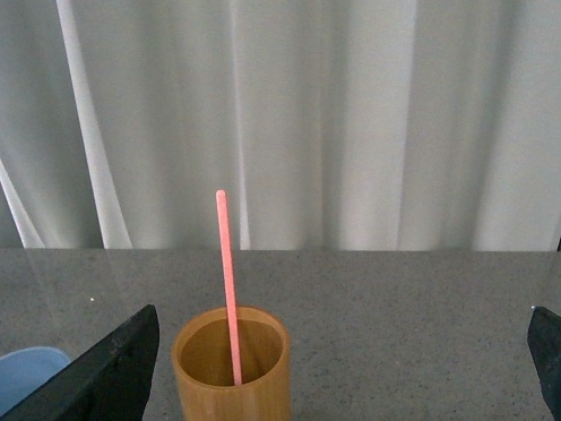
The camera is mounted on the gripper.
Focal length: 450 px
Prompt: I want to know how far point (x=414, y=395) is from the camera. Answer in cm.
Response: Point (x=414, y=395) has a depth from the camera of 41.6 centimetres.

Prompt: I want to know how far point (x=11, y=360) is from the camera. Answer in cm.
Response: The distance between the lens and point (x=11, y=360) is 33.8 centimetres.

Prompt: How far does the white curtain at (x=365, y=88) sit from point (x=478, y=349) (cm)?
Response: Going straight from point (x=478, y=349) to the white curtain at (x=365, y=88) covers 31.4 centimetres.

